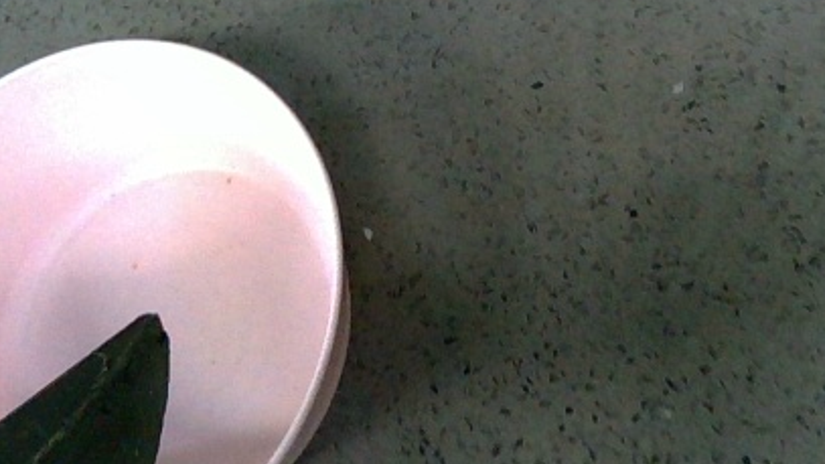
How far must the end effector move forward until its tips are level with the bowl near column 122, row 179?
Estimated 4.4 inches.
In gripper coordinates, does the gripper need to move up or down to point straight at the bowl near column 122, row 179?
Go down.
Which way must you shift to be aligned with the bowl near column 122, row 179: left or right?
Left, I think.
